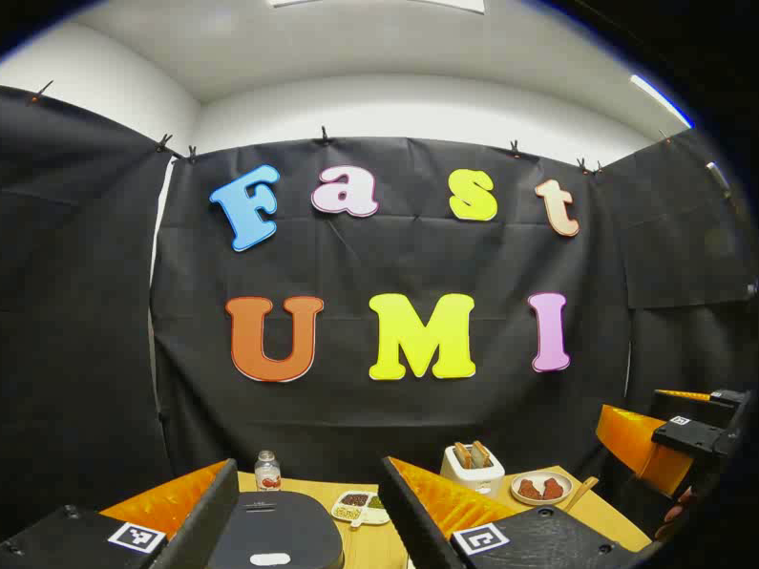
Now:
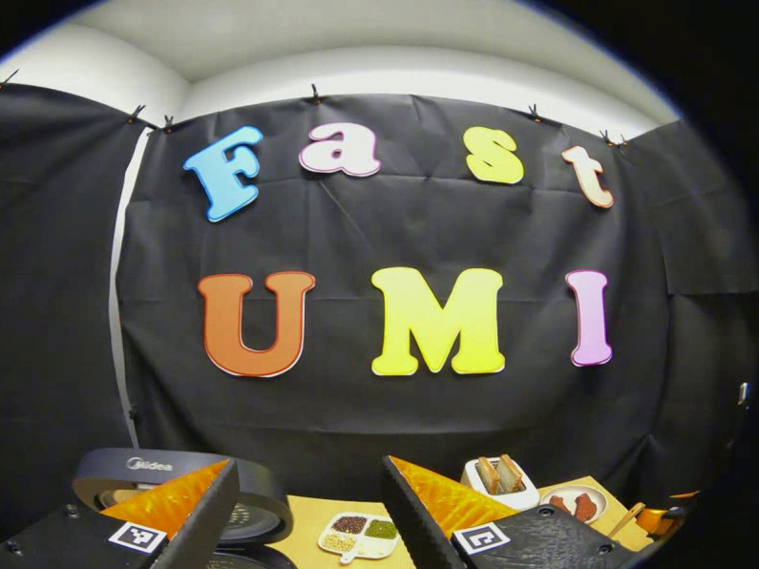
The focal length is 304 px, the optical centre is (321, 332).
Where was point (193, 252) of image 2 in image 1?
[220, 276]
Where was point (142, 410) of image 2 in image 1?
[170, 411]
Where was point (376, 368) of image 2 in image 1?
[372, 374]
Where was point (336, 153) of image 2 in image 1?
[342, 195]
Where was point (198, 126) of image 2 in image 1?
[220, 159]
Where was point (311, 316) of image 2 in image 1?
[321, 332]
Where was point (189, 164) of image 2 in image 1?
[215, 197]
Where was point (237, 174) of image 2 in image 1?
[258, 209]
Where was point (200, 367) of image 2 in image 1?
[227, 373]
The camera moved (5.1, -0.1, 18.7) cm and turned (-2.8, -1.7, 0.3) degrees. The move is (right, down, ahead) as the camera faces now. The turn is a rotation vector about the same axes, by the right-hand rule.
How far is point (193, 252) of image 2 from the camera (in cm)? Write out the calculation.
In image 1: (220, 276)
Lens distortion: too large to triangulate
Depth ≈ 79.7 cm
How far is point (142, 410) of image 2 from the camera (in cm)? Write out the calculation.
In image 1: (170, 411)
Lens distortion: too large to triangulate
Depth ≈ 81.4 cm
